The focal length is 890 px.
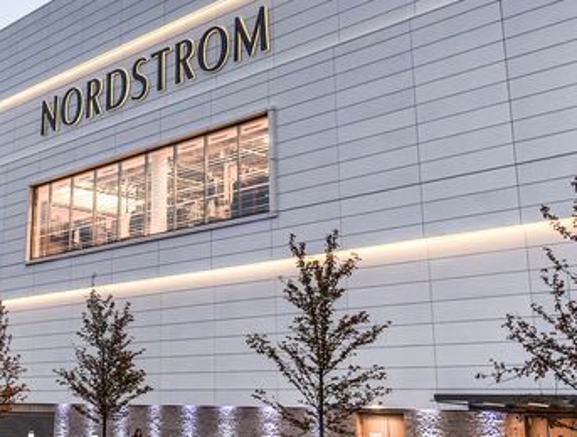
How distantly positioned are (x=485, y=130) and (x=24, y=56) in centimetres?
2758

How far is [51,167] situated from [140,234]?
7776mm

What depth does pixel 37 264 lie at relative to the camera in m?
42.2

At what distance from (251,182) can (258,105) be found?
2911mm

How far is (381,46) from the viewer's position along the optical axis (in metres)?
29.5

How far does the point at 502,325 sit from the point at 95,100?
889 inches

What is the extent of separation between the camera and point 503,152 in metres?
26.2

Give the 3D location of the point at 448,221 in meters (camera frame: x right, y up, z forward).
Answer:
(4.64, -0.04, 27.03)

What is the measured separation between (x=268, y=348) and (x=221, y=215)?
7.12 meters

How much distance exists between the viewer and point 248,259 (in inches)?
1282

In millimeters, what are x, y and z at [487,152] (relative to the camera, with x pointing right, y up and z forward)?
(5681, 1961, 26561)

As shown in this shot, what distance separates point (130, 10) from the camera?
3907 centimetres

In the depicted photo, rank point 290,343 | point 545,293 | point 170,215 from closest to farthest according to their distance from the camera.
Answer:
point 545,293
point 290,343
point 170,215

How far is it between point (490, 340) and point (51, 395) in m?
22.2

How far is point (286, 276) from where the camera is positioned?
103 feet

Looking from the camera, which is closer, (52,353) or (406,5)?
(406,5)

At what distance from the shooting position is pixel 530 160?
2556cm

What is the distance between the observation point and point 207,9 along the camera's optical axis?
3578cm

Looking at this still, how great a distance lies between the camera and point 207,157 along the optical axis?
3545 centimetres

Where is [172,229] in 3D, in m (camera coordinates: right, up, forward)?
(-4.76, -0.45, 36.15)

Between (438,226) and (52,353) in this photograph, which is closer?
(438,226)

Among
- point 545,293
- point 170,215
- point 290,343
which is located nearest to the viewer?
point 545,293

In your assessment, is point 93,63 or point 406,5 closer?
point 406,5
